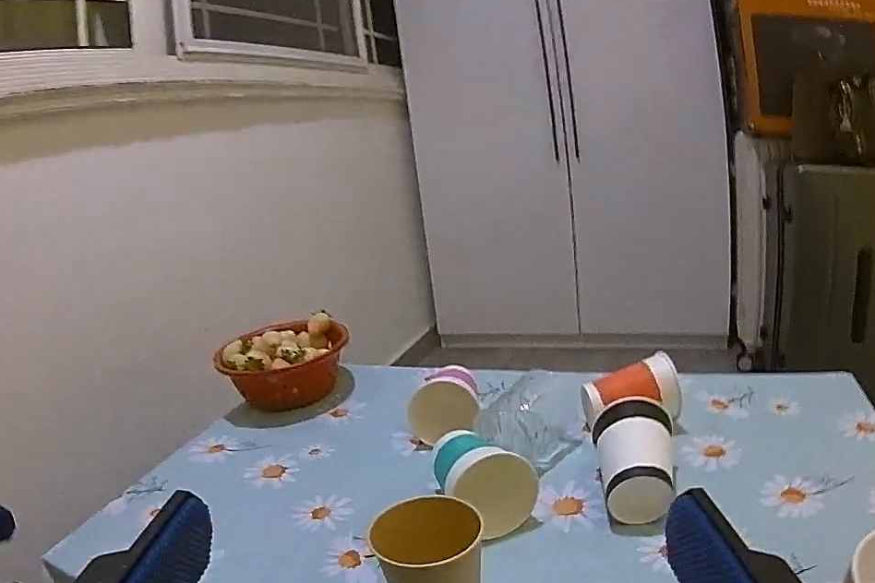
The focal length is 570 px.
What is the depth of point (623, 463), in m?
0.421
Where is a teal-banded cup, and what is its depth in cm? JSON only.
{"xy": [474, 471], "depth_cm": 42.1}
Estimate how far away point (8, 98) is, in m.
0.580
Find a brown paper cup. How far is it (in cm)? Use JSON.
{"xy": [428, 538], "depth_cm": 35.4}
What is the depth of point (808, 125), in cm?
104.1
